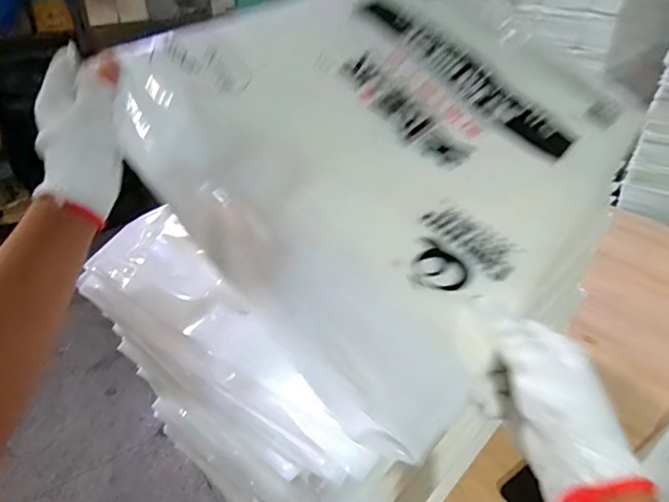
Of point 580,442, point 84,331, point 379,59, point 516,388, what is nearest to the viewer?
point 580,442

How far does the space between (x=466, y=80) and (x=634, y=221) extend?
0.857 m

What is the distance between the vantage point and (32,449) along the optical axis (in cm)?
155.2

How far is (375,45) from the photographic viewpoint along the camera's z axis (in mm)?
499

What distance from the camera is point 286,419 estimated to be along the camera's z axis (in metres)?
0.348

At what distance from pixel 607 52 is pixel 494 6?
22.83 inches

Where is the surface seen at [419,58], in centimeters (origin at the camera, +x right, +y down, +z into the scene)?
(8.9, -20.5, 52.8)

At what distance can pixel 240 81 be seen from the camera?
0.409m

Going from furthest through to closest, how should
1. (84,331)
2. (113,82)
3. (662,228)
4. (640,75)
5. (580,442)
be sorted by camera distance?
1. (640,75)
2. (84,331)
3. (662,228)
4. (113,82)
5. (580,442)

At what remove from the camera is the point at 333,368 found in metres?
0.322

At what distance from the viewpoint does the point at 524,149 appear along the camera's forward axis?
0.505 meters

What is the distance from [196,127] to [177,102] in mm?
32

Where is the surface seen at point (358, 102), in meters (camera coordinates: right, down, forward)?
(0.022, -0.142, 0.466)

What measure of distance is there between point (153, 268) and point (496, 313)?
0.342 meters

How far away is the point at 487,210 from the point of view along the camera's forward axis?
43.1 cm

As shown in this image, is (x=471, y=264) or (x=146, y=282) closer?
(x=471, y=264)

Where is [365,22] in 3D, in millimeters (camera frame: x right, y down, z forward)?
(31, -244, 525)

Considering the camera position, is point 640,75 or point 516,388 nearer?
point 516,388

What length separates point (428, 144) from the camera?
46.7 centimetres

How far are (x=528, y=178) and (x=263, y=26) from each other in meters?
0.288

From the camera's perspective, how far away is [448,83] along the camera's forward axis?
0.531 metres

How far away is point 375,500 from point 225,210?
337mm

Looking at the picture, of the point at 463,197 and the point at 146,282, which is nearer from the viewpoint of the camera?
the point at 463,197
